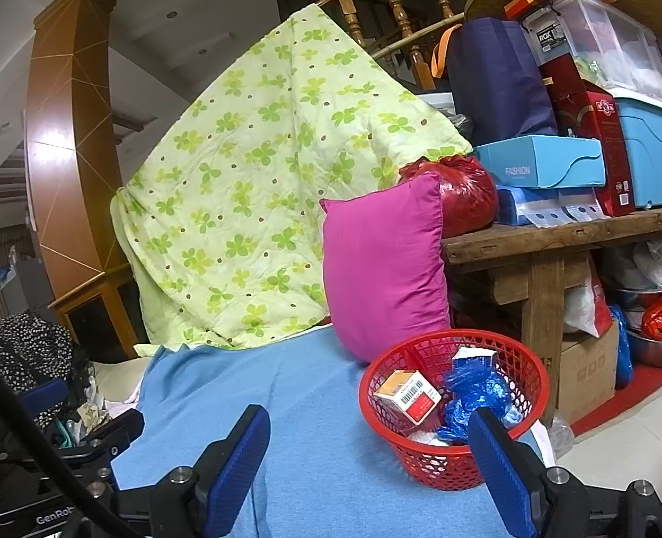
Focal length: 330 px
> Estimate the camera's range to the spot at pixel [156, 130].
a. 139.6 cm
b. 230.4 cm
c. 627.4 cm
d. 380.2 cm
d
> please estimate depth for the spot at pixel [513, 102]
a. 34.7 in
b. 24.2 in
b
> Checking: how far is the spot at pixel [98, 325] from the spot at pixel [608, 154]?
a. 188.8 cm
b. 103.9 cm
a
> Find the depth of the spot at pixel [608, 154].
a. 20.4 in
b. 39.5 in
a
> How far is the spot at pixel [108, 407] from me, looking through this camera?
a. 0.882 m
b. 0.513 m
a
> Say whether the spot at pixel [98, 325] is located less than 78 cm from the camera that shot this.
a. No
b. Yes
a
